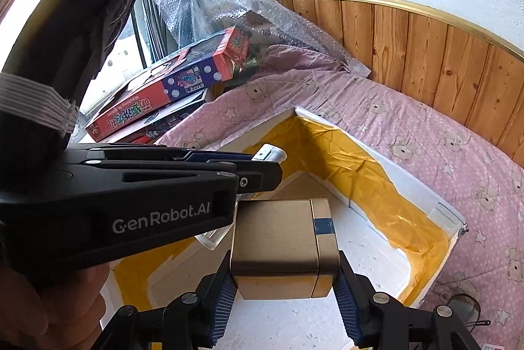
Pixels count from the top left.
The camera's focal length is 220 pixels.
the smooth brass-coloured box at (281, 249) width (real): 5.0 centimetres
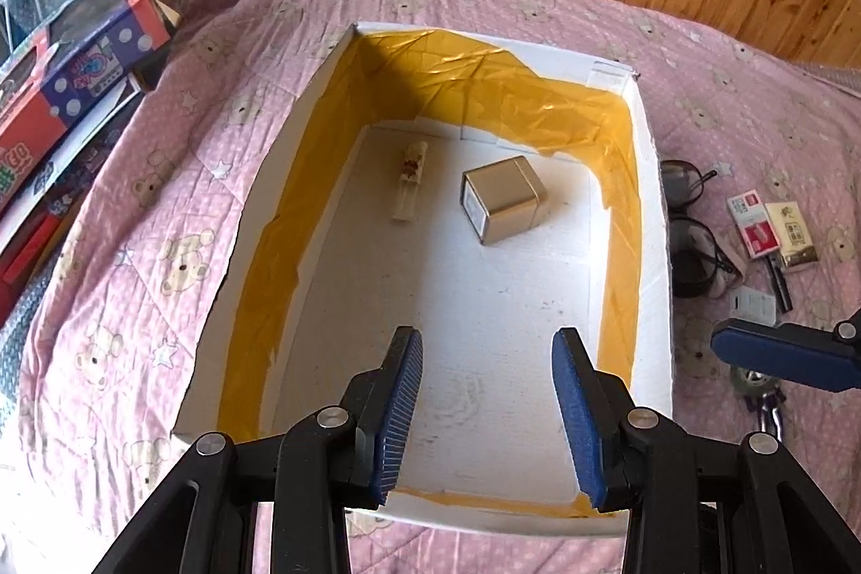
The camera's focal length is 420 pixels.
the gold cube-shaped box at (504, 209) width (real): 6.4 centimetres
